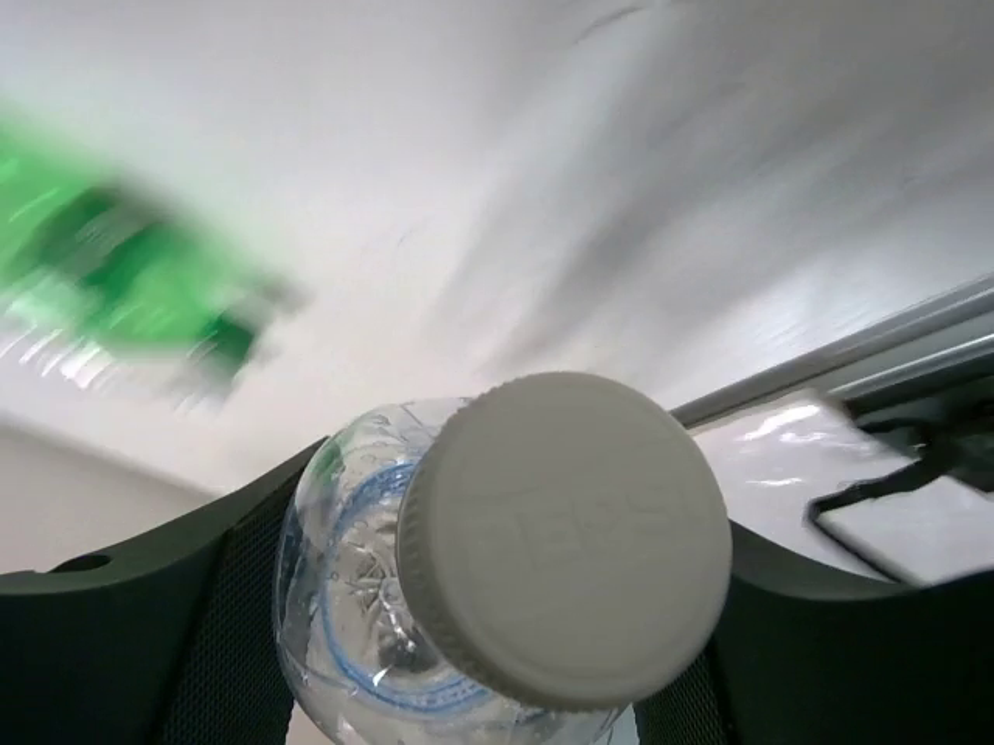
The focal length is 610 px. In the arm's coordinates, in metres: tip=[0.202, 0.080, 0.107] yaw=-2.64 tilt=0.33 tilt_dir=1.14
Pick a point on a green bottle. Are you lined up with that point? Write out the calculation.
Green bottle: pixel (101, 270)
Where the gripper would land: (564, 163)
Gap right in the picture ≈ -0.188 m
Gap up in the picture ≈ -0.068 m
Picture right, in the arm's axes = (cos(yaw), sin(yaw)) = (cos(-2.64), sin(-2.64)) = (-0.877, -0.481)
Picture up, in the arm's axes = (-sin(yaw), cos(yaw)) = (0.481, -0.877)
Move = gap right * picture right + gap up * picture up = -0.188 * (-0.877, -0.481) + (-0.068) * (0.481, -0.877) = (0.132, 0.150) m
New position = tip + move = (0.202, 0.080) + (0.132, 0.150) = (0.334, 0.230) m
Distance to move = sqrt(0.132^2 + 0.150^2) = 0.200 m
Lined up (within 0.02 m)? 0.200 >= 0.02, so no
